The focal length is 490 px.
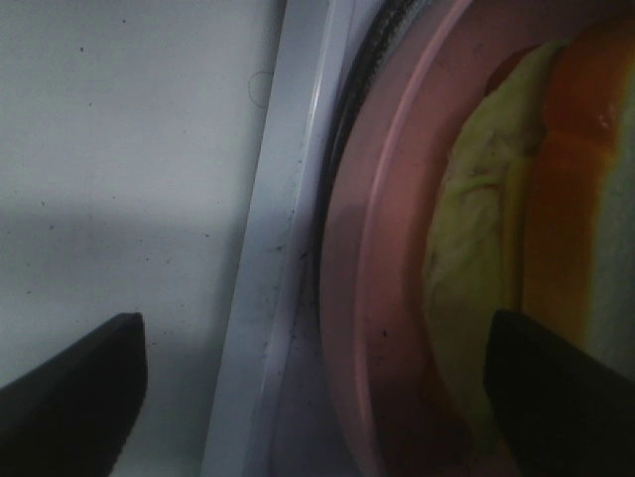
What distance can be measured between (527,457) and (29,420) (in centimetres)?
9.3

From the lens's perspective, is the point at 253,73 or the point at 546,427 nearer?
the point at 546,427

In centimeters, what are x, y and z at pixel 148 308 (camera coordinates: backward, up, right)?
(-18.2, -3.3, -6.2)

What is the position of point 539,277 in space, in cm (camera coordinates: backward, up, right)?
(-14.2, -1.7, 6.3)

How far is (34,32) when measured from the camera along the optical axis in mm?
151

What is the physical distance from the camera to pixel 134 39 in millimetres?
167

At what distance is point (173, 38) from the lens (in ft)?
0.567

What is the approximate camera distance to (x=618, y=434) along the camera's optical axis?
0.074 meters

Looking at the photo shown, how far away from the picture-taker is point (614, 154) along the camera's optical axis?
0.437 ft

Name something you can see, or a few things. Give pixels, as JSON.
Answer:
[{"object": "round pink plate", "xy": [387, 299]}, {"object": "sandwich", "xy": [556, 199]}]

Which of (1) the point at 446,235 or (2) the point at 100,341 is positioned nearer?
(2) the point at 100,341

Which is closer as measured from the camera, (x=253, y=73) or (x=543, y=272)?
(x=543, y=272)

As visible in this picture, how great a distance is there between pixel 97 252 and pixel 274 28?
4.13 inches

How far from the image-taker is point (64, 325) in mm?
168

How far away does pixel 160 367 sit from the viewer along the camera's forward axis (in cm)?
18.8

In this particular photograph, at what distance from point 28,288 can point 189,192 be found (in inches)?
2.37

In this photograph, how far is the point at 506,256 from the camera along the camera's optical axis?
0.152m
